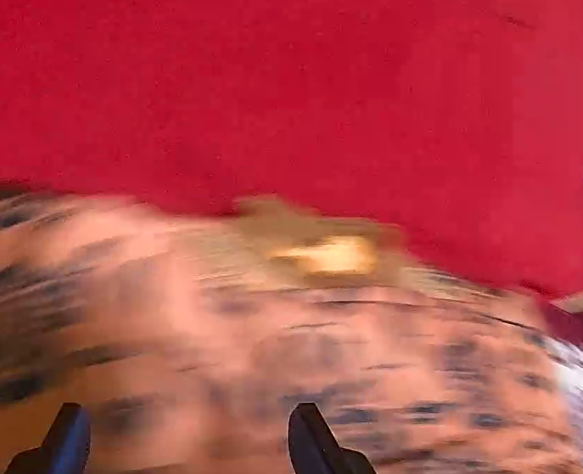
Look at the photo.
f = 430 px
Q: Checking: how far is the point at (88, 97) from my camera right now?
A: 0.277 m.
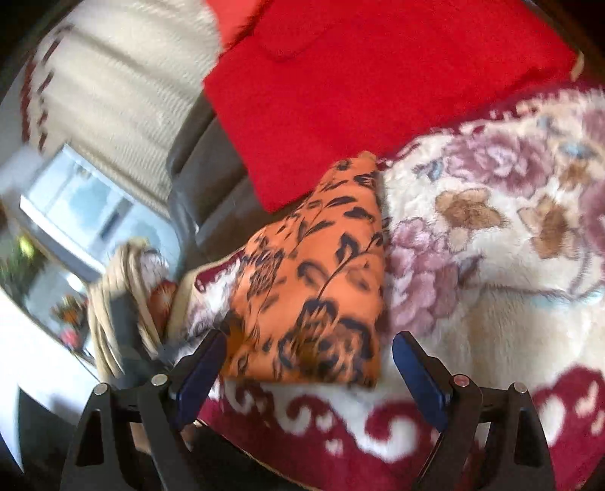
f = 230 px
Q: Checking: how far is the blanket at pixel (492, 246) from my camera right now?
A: 0.142 m.
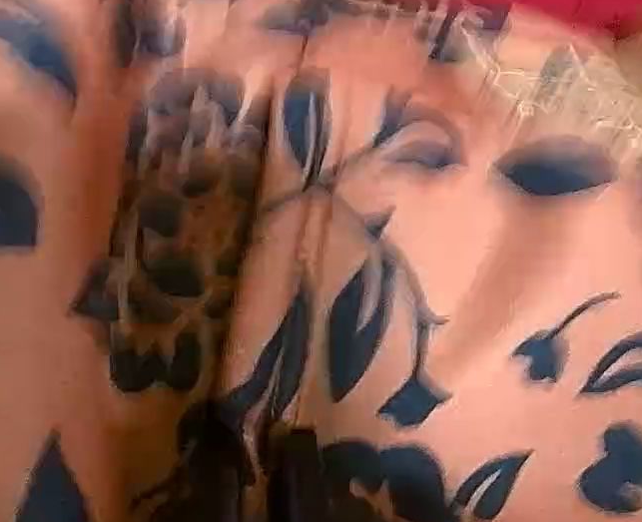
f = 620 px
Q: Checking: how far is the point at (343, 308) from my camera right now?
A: 0.117 m.
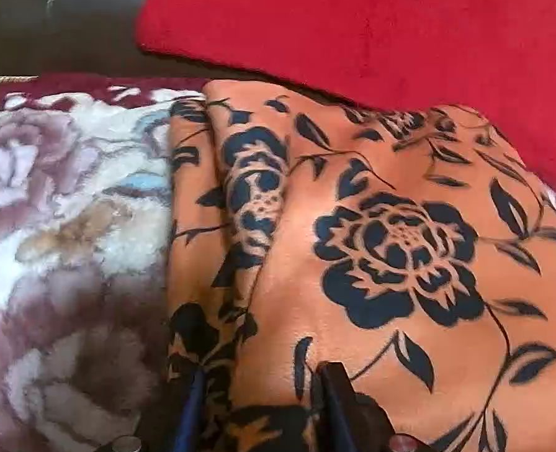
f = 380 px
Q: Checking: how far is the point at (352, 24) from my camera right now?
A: 0.354 m.
